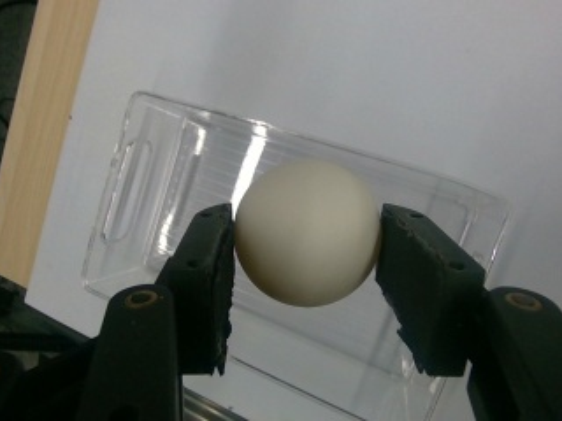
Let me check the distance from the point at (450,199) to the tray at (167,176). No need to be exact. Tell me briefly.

Estimated: 247 mm.

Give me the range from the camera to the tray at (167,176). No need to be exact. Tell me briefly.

About 359 mm.

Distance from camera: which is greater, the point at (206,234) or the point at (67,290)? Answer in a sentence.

It's the point at (67,290).

